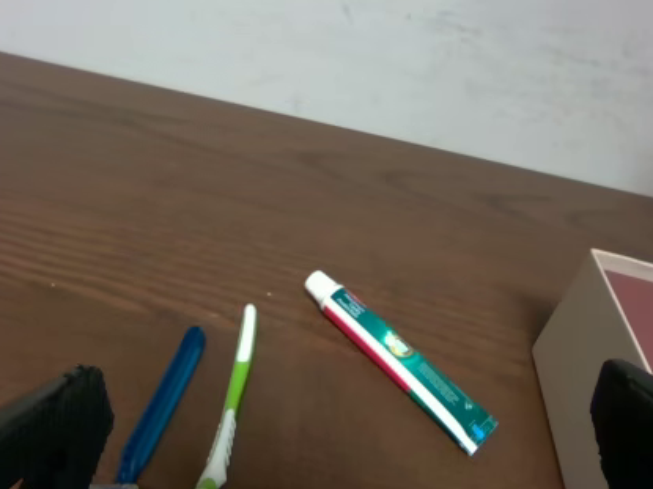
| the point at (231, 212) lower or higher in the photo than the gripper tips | higher |
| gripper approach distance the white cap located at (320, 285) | 21.4cm |
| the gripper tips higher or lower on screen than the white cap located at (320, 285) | lower |
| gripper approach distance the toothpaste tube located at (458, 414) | 13.6cm |
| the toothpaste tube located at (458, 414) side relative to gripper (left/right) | right |
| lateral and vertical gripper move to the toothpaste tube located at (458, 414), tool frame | right by 6.7cm, down by 15.7cm |
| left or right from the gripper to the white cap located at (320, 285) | left |
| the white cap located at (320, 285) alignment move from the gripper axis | left by 1.3cm, down by 12.4cm |
